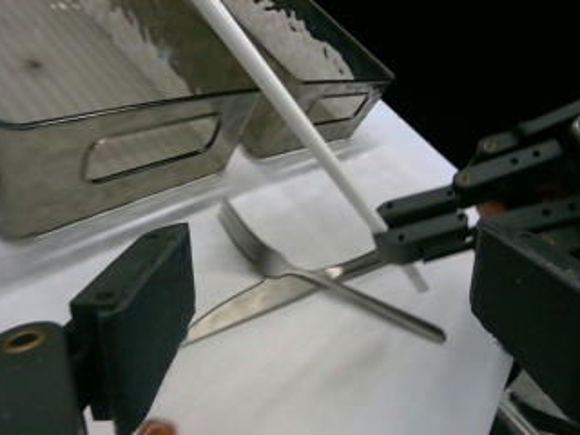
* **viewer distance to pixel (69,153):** 6.8 inches
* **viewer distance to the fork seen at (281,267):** 10.2 inches
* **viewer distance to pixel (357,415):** 8.6 inches
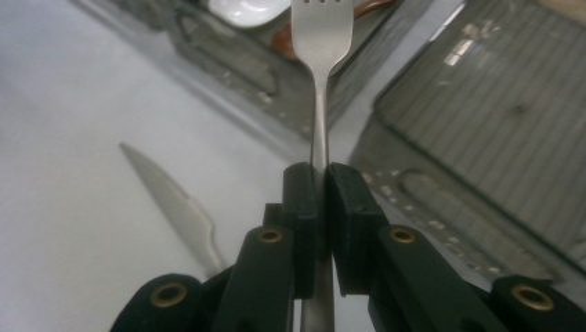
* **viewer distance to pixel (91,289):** 7.4 inches
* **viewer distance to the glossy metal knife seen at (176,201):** 8.2 inches
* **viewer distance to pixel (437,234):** 7.4 inches
